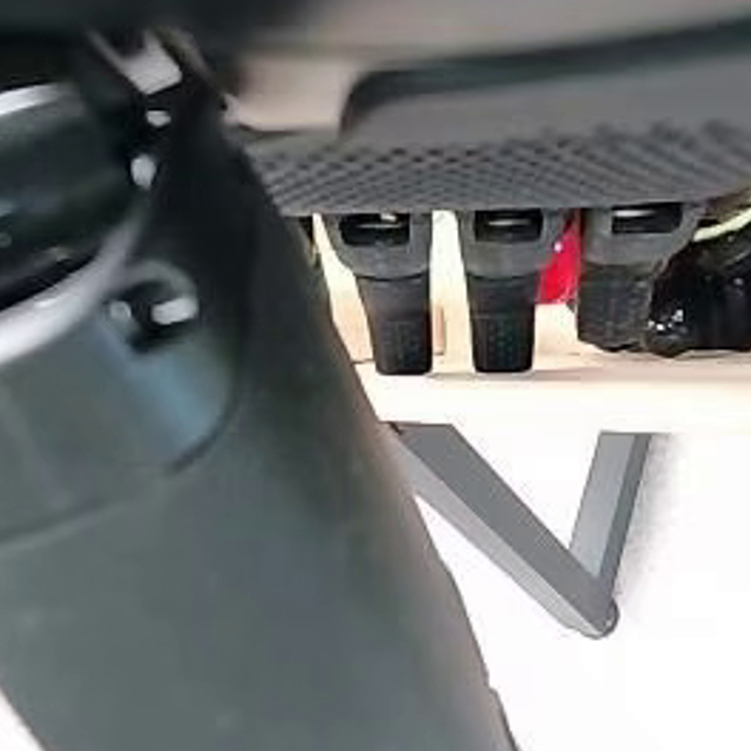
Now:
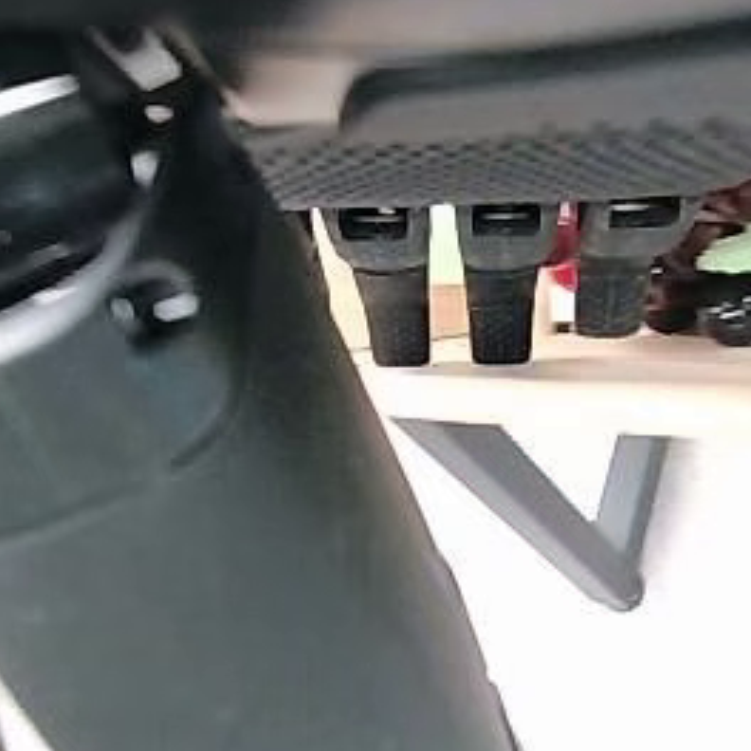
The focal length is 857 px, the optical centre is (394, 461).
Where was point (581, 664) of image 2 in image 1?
[553, 691]
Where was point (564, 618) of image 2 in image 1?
[537, 646]
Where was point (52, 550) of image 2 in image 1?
on the gripper
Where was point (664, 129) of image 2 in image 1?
on the gripper
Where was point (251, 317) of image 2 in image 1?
on the gripper
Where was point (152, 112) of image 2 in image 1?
on the gripper
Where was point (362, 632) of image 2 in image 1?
on the gripper
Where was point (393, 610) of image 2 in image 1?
on the gripper
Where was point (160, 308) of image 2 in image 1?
on the gripper
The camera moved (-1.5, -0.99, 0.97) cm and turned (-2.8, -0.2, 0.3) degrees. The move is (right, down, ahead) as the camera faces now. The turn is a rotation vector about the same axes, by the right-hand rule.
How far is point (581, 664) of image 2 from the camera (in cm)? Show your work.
In image 1: (553, 691)
Lens distortion: small
With the camera's turn undone = (553, 691) rotated by (2.8, 0.2, -0.3) degrees = (555, 646)
Shift in x = 555 - 581 = -26 px
Pixels from centre = 555 - 394 = 161 px
Depth = (focal length · move right - pixels from centre · move ahead) / shift = (857 · (-1.5) - 161 · 0.97) / (-26) = (-1285.5 - 156.17) / (-26) = -1441.67 / (-26) = 55.4 cm
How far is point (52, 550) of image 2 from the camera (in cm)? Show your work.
In image 1: it moves with the camera, so can't triangulate
Depth ≈ 5.7 cm
